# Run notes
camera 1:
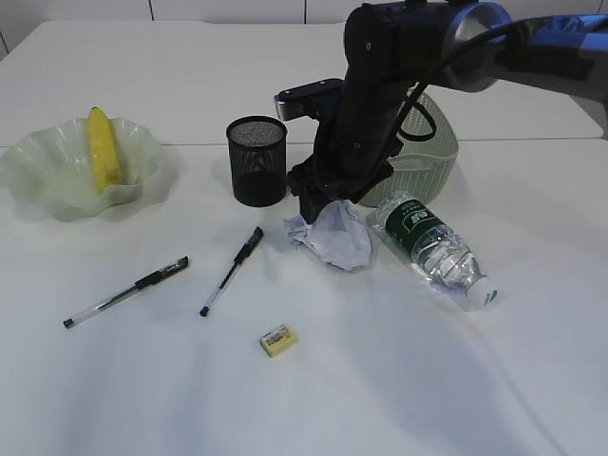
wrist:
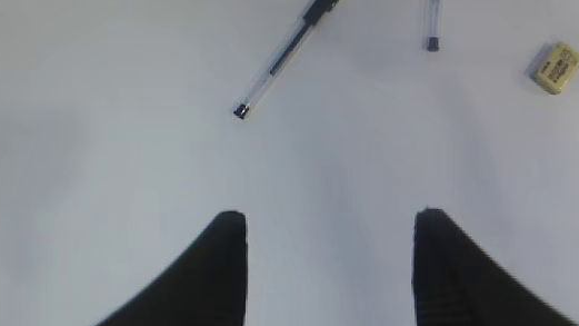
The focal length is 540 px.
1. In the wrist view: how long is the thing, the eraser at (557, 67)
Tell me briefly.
0.036 m or so.
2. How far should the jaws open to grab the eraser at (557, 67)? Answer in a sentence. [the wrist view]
I'd put it at 0.023 m.
